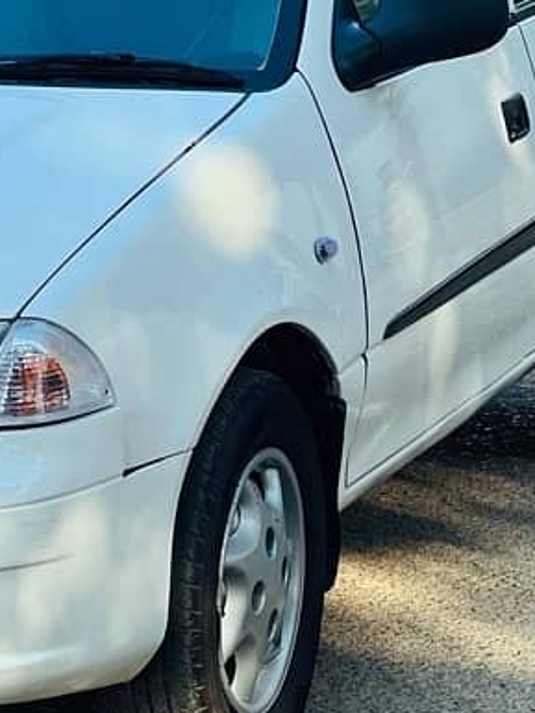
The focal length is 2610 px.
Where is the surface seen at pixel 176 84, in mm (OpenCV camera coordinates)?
(-155, -466, 4460)

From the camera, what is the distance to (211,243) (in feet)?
13.3

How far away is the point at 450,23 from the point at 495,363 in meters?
0.91

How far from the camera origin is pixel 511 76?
17.6 feet

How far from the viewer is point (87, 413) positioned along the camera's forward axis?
3.72 m

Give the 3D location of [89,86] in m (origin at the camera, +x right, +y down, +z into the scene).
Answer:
(-0.30, -0.46, 4.46)

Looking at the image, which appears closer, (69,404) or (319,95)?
(69,404)

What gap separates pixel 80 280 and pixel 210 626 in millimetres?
600

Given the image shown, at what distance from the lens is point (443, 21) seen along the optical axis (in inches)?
185

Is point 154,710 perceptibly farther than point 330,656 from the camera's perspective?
No

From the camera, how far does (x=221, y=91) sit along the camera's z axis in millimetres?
4420

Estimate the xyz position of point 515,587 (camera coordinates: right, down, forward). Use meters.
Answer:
(0.51, 0.48, 5.43)

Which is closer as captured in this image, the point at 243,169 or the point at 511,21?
the point at 243,169

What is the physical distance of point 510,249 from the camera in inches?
209

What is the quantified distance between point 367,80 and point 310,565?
2.87 ft

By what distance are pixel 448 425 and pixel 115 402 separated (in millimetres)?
1506

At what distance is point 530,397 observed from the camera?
708 centimetres

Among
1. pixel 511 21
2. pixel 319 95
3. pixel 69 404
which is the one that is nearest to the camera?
pixel 69 404

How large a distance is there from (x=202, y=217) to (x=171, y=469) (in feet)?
1.40

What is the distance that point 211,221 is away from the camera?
407 centimetres

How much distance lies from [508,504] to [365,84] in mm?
1680

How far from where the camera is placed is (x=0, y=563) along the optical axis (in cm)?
366

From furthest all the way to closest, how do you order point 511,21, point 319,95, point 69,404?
point 511,21
point 319,95
point 69,404
